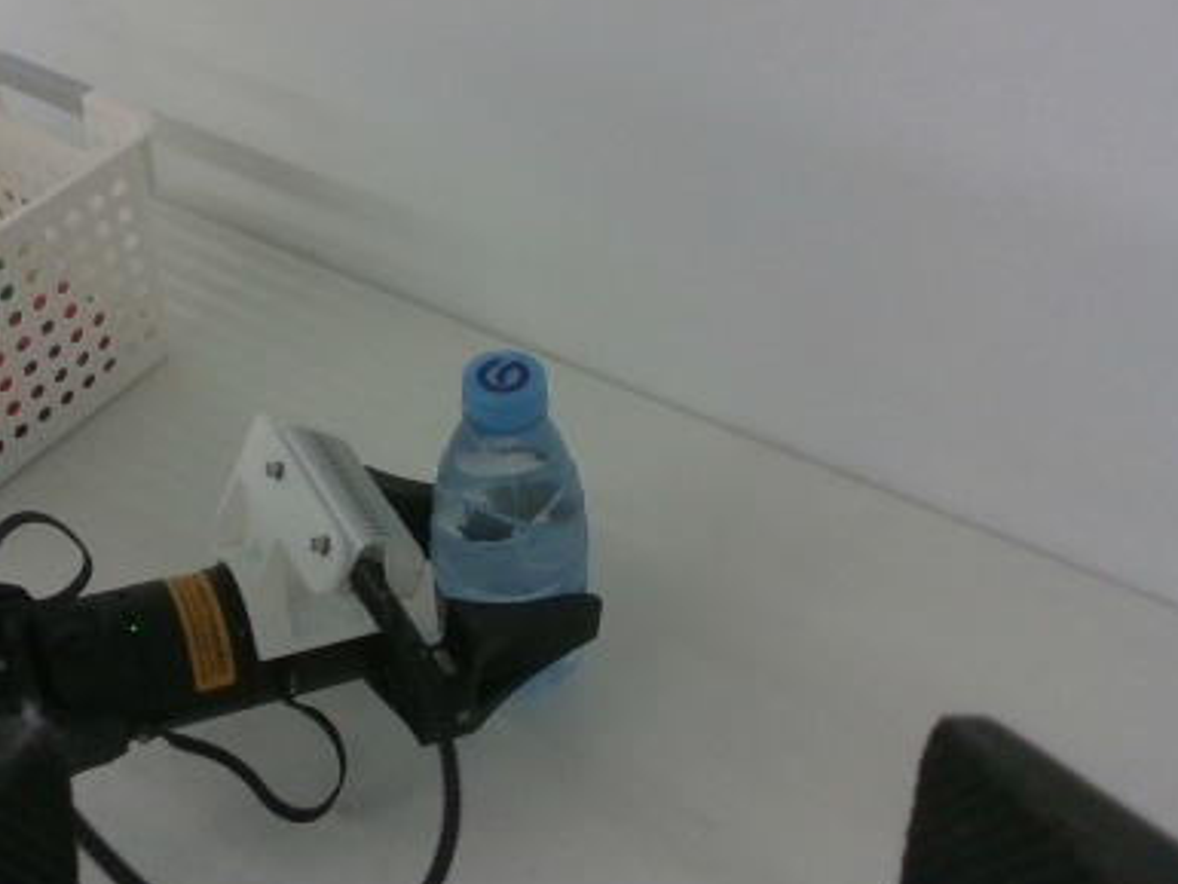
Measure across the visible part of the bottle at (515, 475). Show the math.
True span ≈ 5.3 cm
Edge pixels: (436, 475), (576, 475)
Span in pixels = 576 - 436 = 140 px
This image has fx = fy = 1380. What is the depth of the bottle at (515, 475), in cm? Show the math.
Distance = focal length × true span / span in pixels = 1380 × 5.3 / 140 = 52.2 cm
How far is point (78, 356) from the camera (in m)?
0.713
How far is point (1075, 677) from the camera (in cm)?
59.4
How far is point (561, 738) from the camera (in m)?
0.582
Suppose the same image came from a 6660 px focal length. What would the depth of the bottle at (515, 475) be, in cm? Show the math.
Distance = focal length × true span / span in pixels = 6660 × 5.3 / 140 = 252.1 cm
